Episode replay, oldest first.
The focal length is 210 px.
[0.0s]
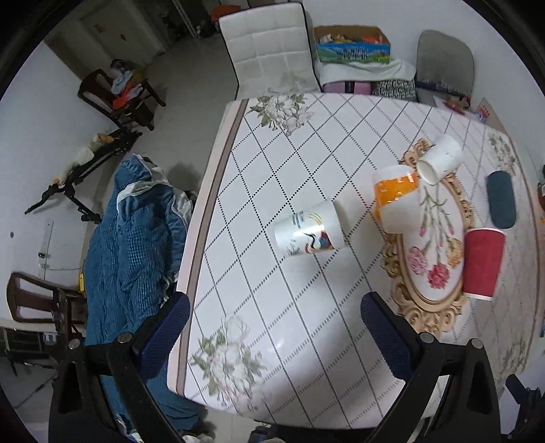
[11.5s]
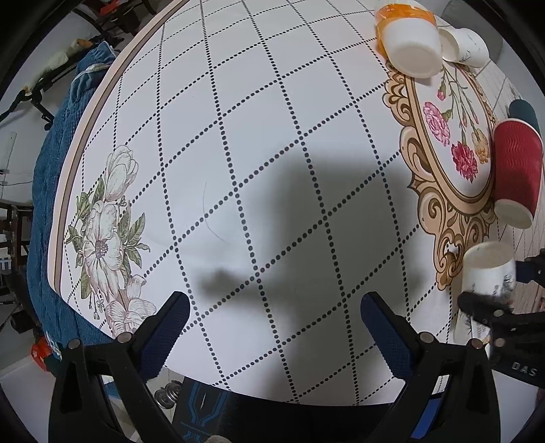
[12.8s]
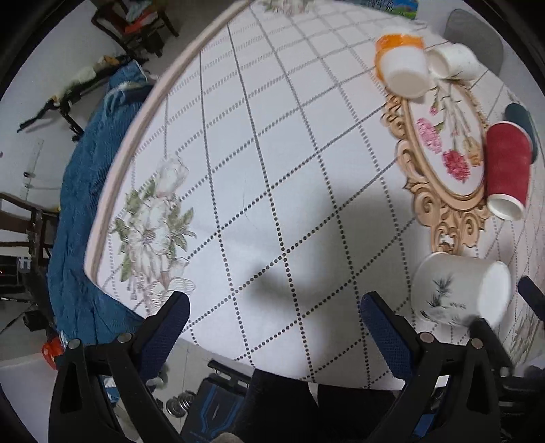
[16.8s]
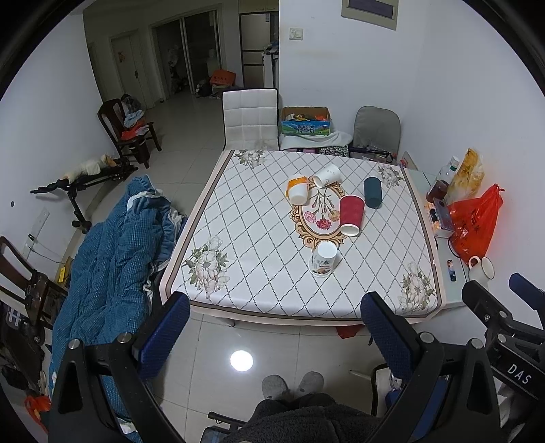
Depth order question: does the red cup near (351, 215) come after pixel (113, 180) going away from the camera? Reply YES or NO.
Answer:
NO
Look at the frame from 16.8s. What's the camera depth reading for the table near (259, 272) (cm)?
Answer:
57.3 centimeters
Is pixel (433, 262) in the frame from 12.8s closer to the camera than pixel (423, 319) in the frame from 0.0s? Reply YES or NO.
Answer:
YES
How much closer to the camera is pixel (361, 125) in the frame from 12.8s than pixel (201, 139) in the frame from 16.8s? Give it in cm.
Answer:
223.6 centimeters
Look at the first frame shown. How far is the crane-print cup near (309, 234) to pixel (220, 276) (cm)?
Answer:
18.7 centimeters
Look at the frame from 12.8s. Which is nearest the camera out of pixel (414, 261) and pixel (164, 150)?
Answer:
Pixel (414, 261)
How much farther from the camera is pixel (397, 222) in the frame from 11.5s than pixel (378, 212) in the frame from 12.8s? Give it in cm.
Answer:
3.9 centimeters
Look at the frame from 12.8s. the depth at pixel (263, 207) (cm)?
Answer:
20.4 centimeters
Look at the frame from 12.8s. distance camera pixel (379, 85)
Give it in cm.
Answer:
20.2 centimeters
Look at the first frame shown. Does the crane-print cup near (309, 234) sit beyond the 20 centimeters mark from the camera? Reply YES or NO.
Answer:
YES
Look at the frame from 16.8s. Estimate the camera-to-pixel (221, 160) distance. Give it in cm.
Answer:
89.0 centimeters
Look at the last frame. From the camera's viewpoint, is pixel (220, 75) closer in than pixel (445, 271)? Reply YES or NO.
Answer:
NO
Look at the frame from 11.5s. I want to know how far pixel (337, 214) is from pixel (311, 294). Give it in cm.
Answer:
9.7 centimeters
